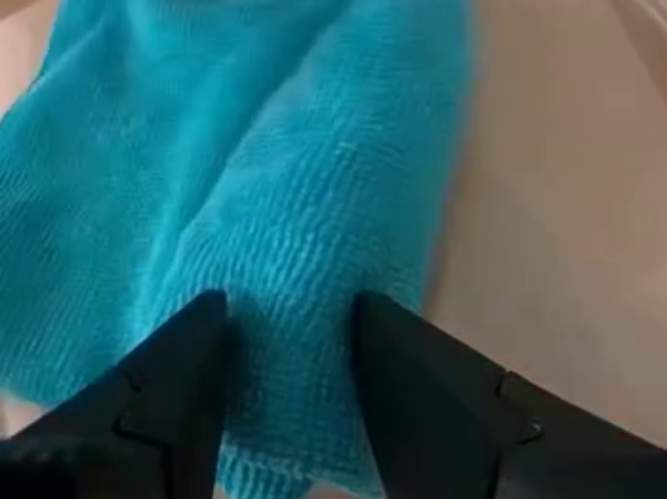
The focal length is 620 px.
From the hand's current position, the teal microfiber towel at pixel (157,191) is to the left.
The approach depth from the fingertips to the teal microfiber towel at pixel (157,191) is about 51mm.
